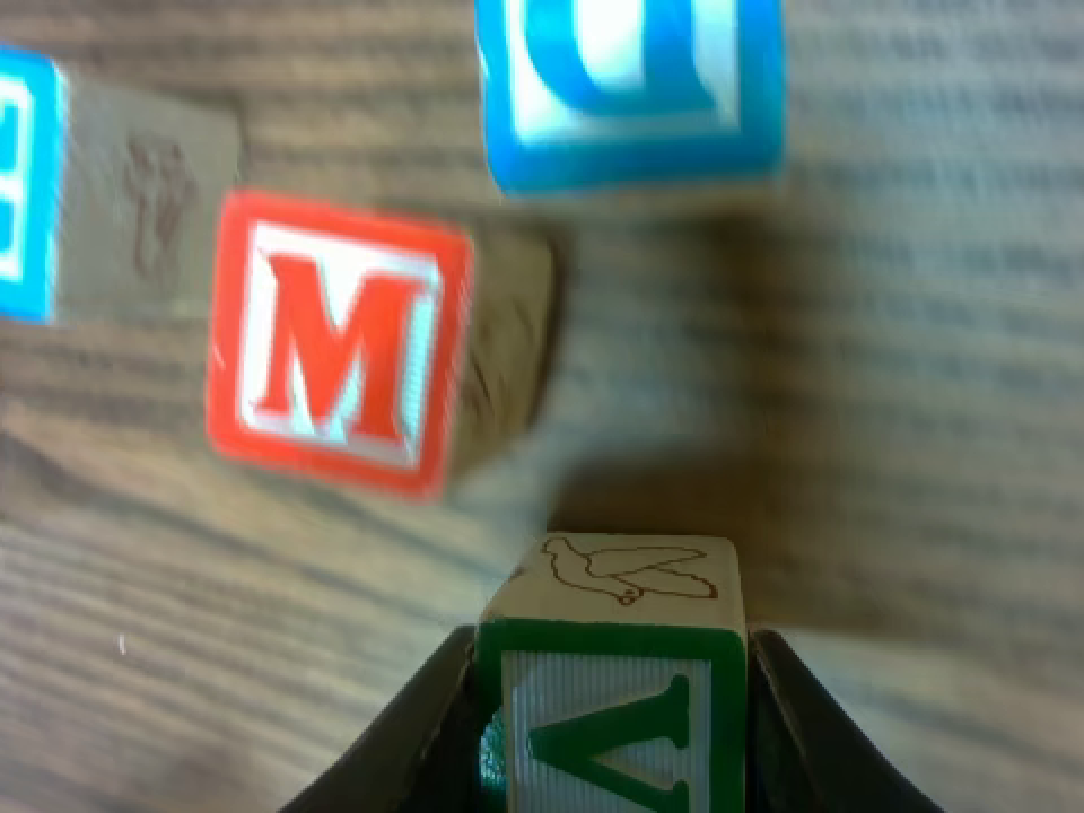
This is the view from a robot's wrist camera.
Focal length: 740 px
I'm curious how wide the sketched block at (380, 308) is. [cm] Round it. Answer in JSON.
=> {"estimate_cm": 3}
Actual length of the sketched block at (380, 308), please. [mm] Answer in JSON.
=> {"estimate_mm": 41}
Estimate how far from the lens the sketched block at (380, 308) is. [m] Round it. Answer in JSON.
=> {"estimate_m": 0.08}
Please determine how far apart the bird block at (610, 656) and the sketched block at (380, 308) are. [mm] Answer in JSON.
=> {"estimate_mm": 44}
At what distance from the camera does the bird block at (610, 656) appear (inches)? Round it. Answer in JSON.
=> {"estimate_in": 3}
